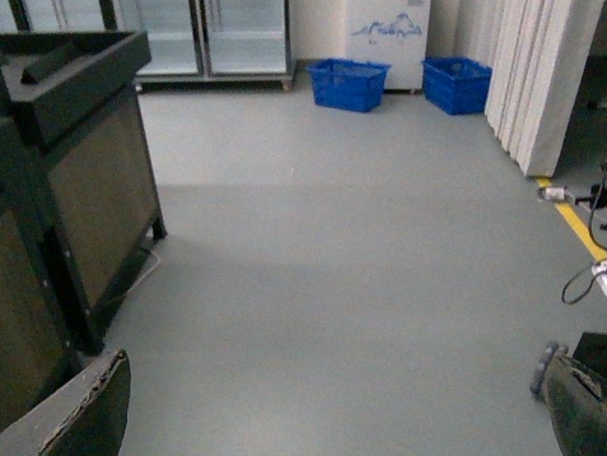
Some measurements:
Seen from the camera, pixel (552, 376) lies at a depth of 98 millimetres.
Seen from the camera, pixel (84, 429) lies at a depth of 78 millimetres.
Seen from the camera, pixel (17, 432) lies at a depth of 72 millimetres.
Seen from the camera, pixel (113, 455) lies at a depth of 89 millimetres.
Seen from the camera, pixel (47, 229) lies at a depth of 1013 millimetres.
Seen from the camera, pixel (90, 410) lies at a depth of 79 millimetres.
